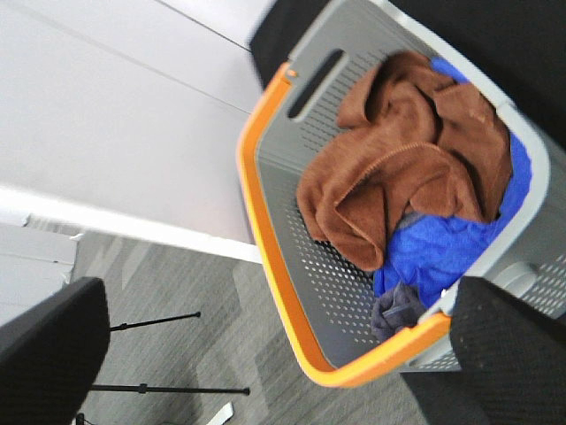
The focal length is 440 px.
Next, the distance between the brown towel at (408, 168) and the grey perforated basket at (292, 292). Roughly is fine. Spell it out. Seventeen centimetres.
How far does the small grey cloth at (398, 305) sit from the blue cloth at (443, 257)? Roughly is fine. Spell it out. Seven centimetres.
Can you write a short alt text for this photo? A wrist camera looks down at a grey basket with an orange rim, holding brown, blue and grey cloths.
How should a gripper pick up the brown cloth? Pinch a raised fold and lift gently.
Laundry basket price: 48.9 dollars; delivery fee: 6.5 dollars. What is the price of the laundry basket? 48.9 dollars
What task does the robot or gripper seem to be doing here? It seems to be handling laundry or cloths in a basket.
